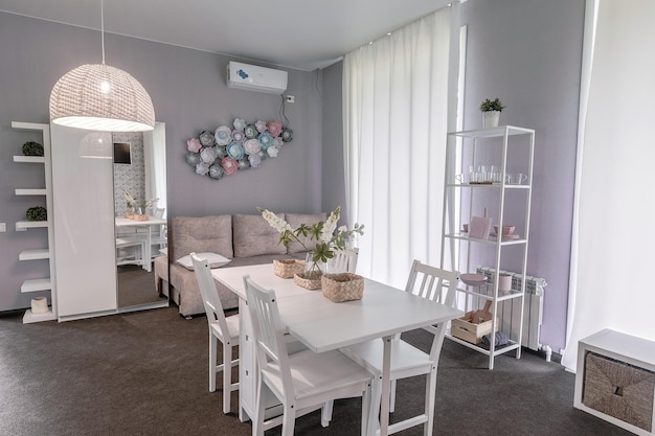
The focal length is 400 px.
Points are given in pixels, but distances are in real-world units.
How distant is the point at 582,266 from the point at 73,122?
3.38m

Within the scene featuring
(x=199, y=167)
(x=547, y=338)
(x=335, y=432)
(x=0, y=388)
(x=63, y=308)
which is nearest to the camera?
(x=335, y=432)

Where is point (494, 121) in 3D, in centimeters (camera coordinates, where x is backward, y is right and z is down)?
(-293, 122, -70)

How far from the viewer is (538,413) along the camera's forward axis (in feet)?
7.68

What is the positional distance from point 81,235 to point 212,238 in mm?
1221

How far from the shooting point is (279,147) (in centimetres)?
508

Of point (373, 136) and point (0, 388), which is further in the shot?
point (373, 136)

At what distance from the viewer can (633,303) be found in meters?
2.51

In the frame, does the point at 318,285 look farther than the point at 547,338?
No

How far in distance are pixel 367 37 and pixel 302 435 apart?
3.64m

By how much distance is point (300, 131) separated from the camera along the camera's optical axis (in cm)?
523

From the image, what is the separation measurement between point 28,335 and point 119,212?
1.27 meters

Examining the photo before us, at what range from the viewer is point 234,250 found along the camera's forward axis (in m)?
4.54

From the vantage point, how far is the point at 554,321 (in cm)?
300

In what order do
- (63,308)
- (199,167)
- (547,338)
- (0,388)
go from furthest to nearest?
(199,167) > (63,308) > (547,338) > (0,388)

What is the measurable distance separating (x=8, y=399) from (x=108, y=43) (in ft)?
10.8

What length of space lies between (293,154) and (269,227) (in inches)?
42.6

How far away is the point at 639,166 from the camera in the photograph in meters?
2.46

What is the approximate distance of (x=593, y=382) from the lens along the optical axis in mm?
2344

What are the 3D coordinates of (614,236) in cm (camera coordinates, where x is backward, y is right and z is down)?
(-258, 185, 12)

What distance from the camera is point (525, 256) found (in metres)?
2.98

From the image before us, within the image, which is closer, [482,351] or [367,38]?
[482,351]

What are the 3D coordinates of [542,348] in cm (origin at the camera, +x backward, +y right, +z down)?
(-308, 165, 100)
